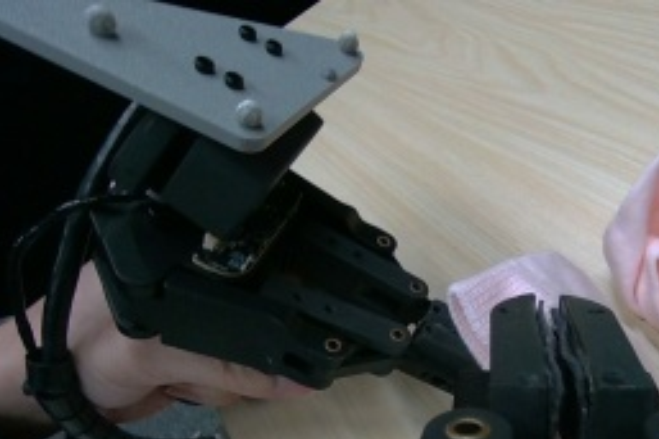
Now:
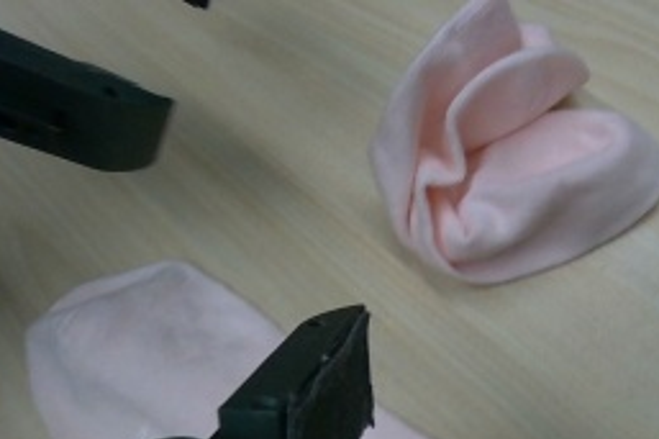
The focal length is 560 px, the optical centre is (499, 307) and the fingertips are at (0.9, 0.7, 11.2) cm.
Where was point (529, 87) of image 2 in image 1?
out of view
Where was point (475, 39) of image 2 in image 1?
out of view
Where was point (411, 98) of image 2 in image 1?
[648, 190]
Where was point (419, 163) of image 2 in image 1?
[647, 242]
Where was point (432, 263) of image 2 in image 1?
[658, 324]
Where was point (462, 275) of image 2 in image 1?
out of view
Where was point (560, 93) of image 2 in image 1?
out of view
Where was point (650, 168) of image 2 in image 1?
out of view
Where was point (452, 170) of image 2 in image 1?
out of view
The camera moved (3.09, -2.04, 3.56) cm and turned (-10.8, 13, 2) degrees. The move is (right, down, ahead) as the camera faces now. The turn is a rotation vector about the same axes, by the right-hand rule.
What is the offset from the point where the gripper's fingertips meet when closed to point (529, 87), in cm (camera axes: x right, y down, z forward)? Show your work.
In image 1: out of view, so can't triangulate
Depth by eye: about 17.1 cm
Right of the camera = (x - centre x) * depth / focal length = (529 - 499) * 17.1 / 560 = 0.9 cm
Down from the camera = (y - centre y) * depth / focal length = (87 - 307) * 17.1 / 560 = -6.7 cm
Offset = (right, down, depth) - fingertips = (0.9, -6.7, 17.1) - (0.9, 0.7, 11.2) = (0.0, -7.4, 5.9) cm
Between the fingers? no
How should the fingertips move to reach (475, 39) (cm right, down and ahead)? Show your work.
In image 1: out of view, so can't triangulate
Depth by eye: about 15.9 cm
Right of the camera = (x - centre x) * depth / focal length = (475 - 499) * 15.9 / 560 = -0.7 cm
Down from the camera = (y - centre y) * depth / focal length = (39 - 307) * 15.9 / 560 = -7.6 cm
Offset = (right, down, depth) - fingertips = (-0.7, -7.6, 15.9) - (0.9, 0.7, 11.2) = (-1.6, -8.3, 4.7) cm
Between the fingers? no
